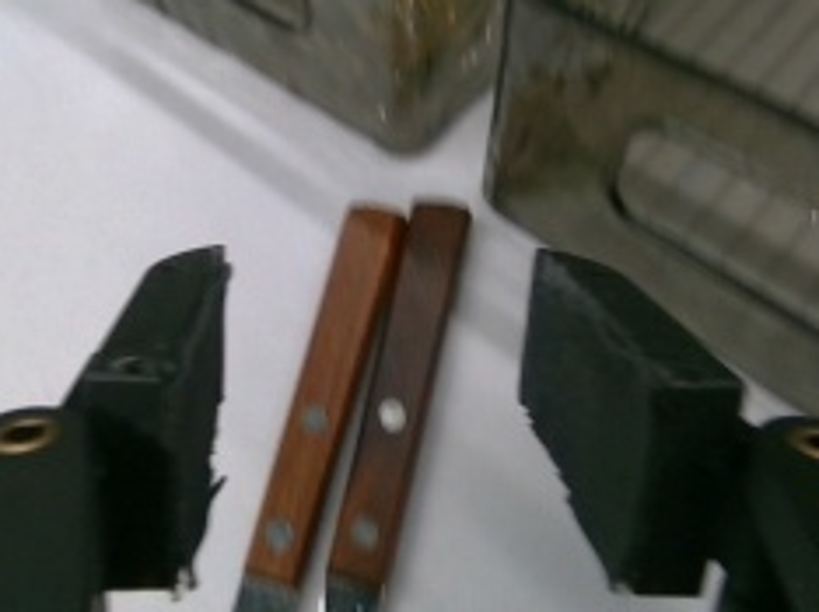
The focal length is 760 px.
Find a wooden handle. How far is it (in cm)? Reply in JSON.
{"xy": [365, 260], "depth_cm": 19.3}
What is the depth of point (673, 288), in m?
0.170
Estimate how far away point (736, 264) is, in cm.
18.9
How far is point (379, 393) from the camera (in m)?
0.176
